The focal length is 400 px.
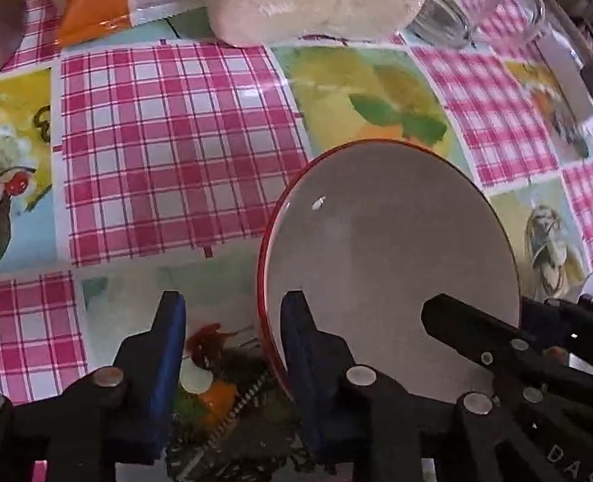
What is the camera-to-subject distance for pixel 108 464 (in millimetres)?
56

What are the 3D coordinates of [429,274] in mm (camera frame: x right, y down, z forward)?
(56, 15, 158)

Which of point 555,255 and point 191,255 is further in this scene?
point 555,255

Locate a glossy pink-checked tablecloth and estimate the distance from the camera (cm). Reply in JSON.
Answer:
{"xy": [167, 147], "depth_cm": 17.6}

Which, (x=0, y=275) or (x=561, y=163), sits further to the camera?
(x=561, y=163)

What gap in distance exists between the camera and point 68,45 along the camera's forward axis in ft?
0.576

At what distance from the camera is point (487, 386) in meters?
0.133

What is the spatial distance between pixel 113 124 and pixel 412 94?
0.187 m

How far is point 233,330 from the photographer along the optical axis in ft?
0.540

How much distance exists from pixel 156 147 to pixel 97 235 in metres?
0.051

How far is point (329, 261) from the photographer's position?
158mm

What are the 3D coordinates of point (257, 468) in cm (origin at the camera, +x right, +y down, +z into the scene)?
(-1.3, 9.9, 15.1)

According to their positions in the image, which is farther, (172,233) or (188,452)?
(172,233)

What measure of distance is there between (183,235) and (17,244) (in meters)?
0.076

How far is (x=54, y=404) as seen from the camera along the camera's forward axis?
2.58 inches

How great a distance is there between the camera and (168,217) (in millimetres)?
168

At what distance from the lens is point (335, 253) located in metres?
0.158
